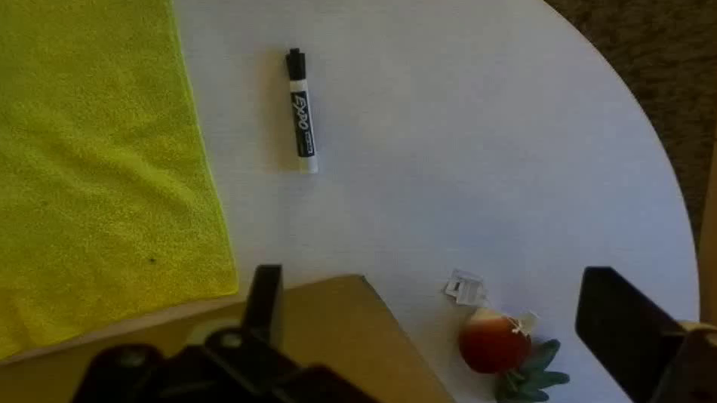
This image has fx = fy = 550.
Tell me which of the point at 318,401 and the white table at 469,128 sits nearer to the lens. Use a full sentence.
Between the point at 318,401 and the white table at 469,128, the one closer to the camera is the point at 318,401.

Give me the depth of the point at 696,115. In inches, please. Use a full sentence.
In camera coordinates, the point at 696,115 has a depth of 56.7 inches.

Distance from camera: which is greater, the marker at 302,118 or the point at 383,400? Use a full sentence.
Of the pair the marker at 302,118 and the point at 383,400, the one farther out is the marker at 302,118.

Please report the distance between the lens and the point at 494,272. In inches, please. Use a full sentence.
The range from the camera to the point at 494,272 is 26.9 inches.

depth of the point at 78,253
In inches, please. Use a full sentence.
The range from the camera to the point at 78,253 is 20.8 inches.

What's the camera's distance to the point at 44,332? In inches, please. Use a full sentence.
The camera is separated from the point at 44,332 by 21.4 inches.

Give me the range from the camera to the point at 254,41. In inches, please. Use a full sentence.
The distance between the lens and the point at 254,41 is 20.2 inches.

